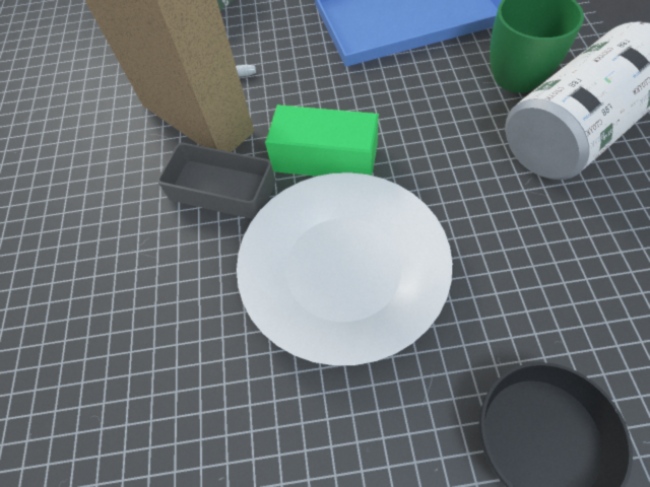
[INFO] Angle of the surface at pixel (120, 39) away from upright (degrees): 0°
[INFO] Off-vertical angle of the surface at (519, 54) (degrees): 3°
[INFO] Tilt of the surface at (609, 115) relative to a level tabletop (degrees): 44°
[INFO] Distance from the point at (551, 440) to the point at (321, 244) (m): 0.188 m
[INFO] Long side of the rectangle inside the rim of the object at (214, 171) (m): 0.078 m
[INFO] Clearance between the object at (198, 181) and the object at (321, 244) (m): 0.006 m
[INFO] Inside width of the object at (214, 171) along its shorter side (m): 0.038 m
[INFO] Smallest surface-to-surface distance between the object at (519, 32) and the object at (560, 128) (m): 0.008 m
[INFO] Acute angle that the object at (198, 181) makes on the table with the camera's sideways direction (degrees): 17°
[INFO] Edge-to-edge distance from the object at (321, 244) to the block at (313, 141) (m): 0.005 m
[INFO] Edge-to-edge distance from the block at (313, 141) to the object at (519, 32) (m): 0.116 m
